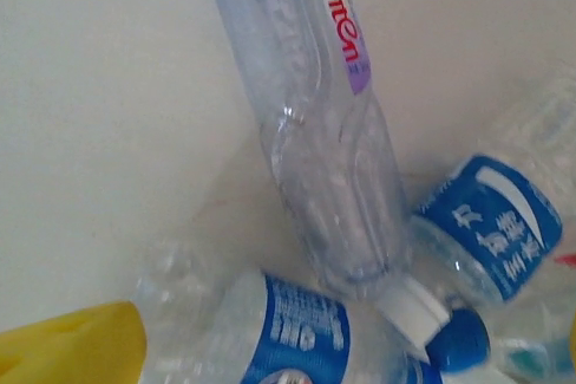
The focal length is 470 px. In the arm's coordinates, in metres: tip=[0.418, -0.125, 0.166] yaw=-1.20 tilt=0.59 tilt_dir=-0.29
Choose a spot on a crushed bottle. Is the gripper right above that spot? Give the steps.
Crushed bottle: pixel (283, 365)
Going straight down, the gripper lands at: (245, 227)
Error right in the image: about 0.005 m
Error up in the image: about -0.044 m
Image right, in the arm's axes = (cos(yaw), sin(yaw)) = (cos(-1.20), sin(-1.20)) = (0.362, -0.932)
Image up, in the arm's axes = (-sin(yaw), cos(yaw)) = (0.932, 0.362)
Move = error right * image right + error up * image up = 0.005 * (0.362, -0.932) + (-0.044) * (0.932, 0.362) = (-0.039, -0.021) m
Goal = tip + move = (0.418, -0.125) + (-0.039, -0.021) = (0.379, -0.146) m
Distance to move = sqrt((-0.039)^2 + (-0.021)^2) = 0.044 m
Lined up (within 0.02 m)? 0.044 >= 0.02, so no
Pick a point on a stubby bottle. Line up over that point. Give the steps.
Stubby bottle: pixel (502, 212)
Going straight down, the gripper lands at: (245, 227)
Error right in the image: about 0.102 m
Error up in the image: about 0.009 m
Image right, in the arm's axes = (cos(yaw), sin(yaw)) = (cos(-1.20), sin(-1.20)) = (0.362, -0.932)
Image up, in the arm's axes = (-sin(yaw), cos(yaw)) = (0.932, 0.362)
Move = error right * image right + error up * image up = 0.102 * (0.362, -0.932) + 0.009 * (0.932, 0.362) = (0.045, -0.092) m
Goal = tip + move = (0.418, -0.125) + (0.045, -0.092) = (0.463, -0.217) m
Distance to move = sqrt(0.045^2 + (-0.092)^2) = 0.102 m
Lined up already (within 0.02 m)? 0.102 >= 0.02, so no
